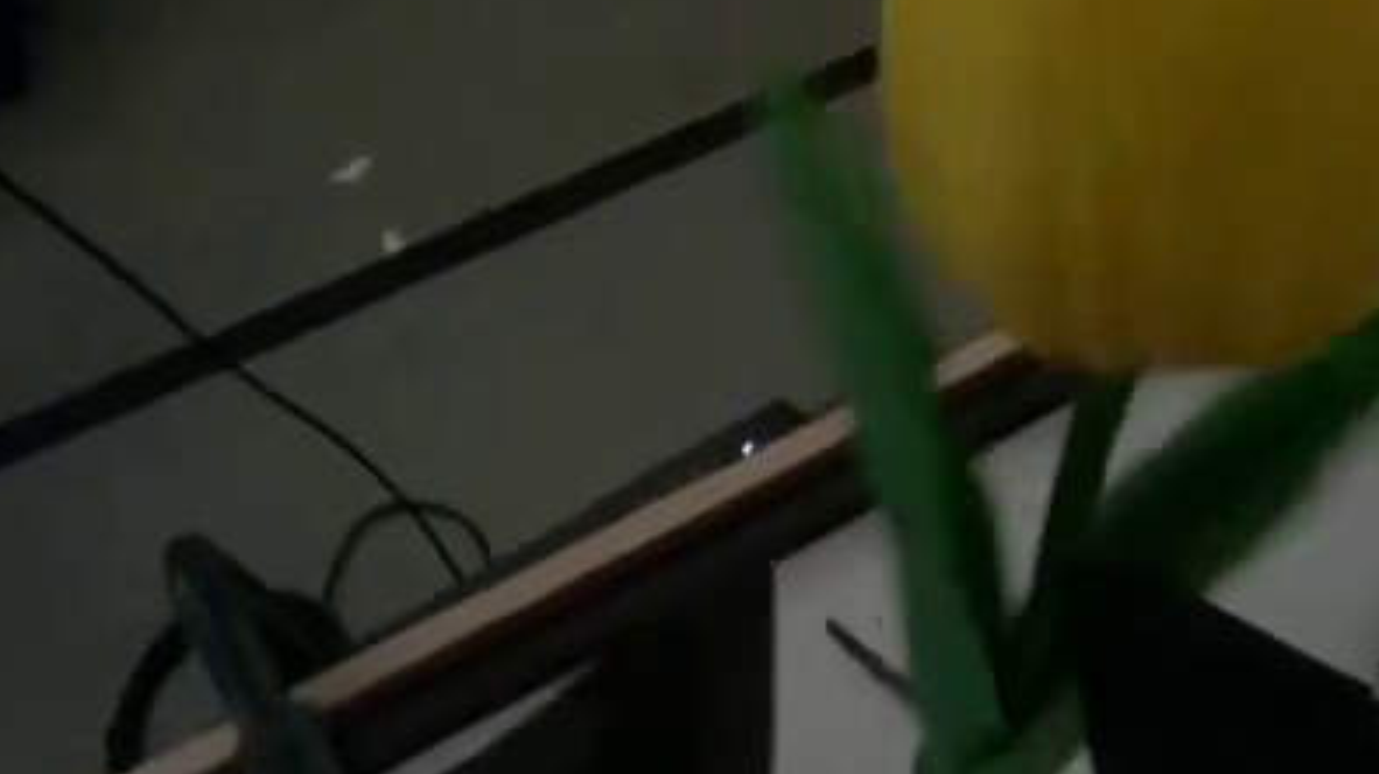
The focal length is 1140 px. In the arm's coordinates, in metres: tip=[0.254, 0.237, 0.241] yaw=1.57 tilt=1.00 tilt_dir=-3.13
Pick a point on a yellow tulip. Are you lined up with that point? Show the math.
Yellow tulip: pixel (1170, 50)
Going straight down, the gripper lands at: (938, 614)
Gap right in the image ≈ 0.014 m
Gap up in the image ≈ 0.015 m
Image right, in the arm's axes = (cos(yaw), sin(yaw)) = (cos(1.57), sin(1.57)) = (0.001, 1.000)
Image up, in the arm's axes = (-sin(yaw), cos(yaw)) = (-1.000, 0.001)
Move = gap right × image right + gap up × image up = 0.014 × (0.001, 1.000) + 0.015 × (-1.000, 0.001) = (-0.015, 0.014) m
Goal = tip + move = (0.254, 0.237) + (-0.015, 0.014) = (0.239, 0.251) m
Distance to move = √((-0.015)² + 0.014²) = 0.021 m
Lined up (within 0.02 m)? 0.021 ≥ 0.02, so no
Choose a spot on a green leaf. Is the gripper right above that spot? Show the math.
Green leaf: pixel (1202, 499)
Going straight down, the gripper lands at: (938, 614)
Gap right in the image ≈ 0.027 m
Gap up in the image ≈ 0.011 m
Image right, in the arm's axes = (cos(yaw), sin(yaw)) = (cos(1.57), sin(1.57)) = (0.001, 1.000)
Image up, in the arm's axes = (-sin(yaw), cos(yaw)) = (-1.000, 0.001)
Move = gap right × image right + gap up × image up = 0.027 × (0.001, 1.000) + 0.011 × (-1.000, 0.001) = (-0.011, 0.027) m
Goal = tip + move = (0.254, 0.237) + (-0.011, 0.027) = (0.243, 0.264) m
Distance to move = √((-0.011)² + 0.027²) = 0.029 m
Lined up (within 0.02 m)? 0.029 ≥ 0.02, so no
